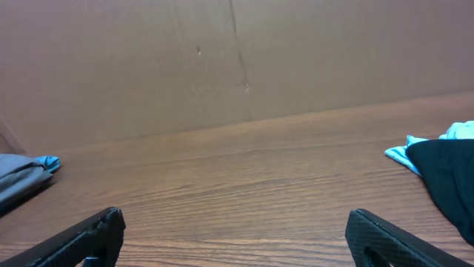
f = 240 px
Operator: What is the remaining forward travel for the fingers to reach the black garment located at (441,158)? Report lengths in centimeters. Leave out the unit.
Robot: 21.1
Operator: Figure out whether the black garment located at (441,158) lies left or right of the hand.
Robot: right
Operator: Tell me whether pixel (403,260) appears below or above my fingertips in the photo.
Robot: below
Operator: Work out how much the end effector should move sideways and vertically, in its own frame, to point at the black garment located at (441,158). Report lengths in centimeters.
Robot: 28.0 right and 9.5 down
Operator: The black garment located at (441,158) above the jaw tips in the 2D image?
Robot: yes
